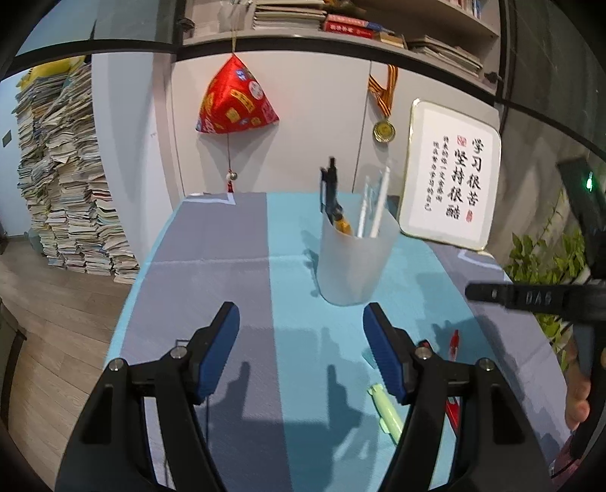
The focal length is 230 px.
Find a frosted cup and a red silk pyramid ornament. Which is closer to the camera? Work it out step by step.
Frosted cup: pixel (350, 262), depth ~ 20.6 cm
Red silk pyramid ornament: pixel (234, 103), depth ~ 37.4 cm
Depths: 20.6 < 37.4
Closer: frosted cup
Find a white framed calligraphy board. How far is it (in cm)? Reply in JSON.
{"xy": [451, 180], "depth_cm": 32.3}
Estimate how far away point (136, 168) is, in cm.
49.6
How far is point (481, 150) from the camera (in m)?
0.297
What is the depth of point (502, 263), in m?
0.679
